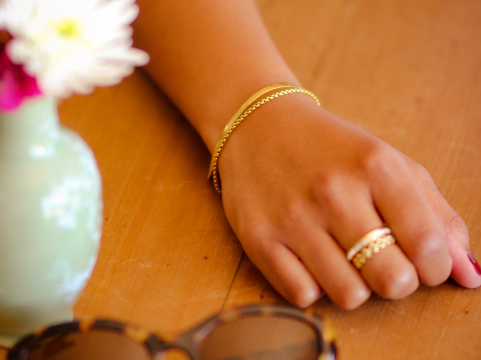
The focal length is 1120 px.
1. Q: distance between the gold bracelet near 245,113 and the stacked ring near 370,246?
Approximately 10.1 centimeters
2. So how far away from us is the spot at 81,195 in this picture?
Approximately 42.7 centimeters
3. Report the depth value at the stacked ring near 370,246.
Approximately 48.8 centimeters
4. Is the camera more than 100 centimeters away from the gold bracelet near 245,113? (Y/N)
N
5. How much distance lies between the sunglasses near 137,357 and the spot at 423,83, point to point?
Approximately 26.9 centimeters
6. closest to cam between the sunglasses and the spot at 423,83?
The sunglasses
7. I'd like the distance from the camera to the spot at 210,265.
Approximately 51.1 centimeters
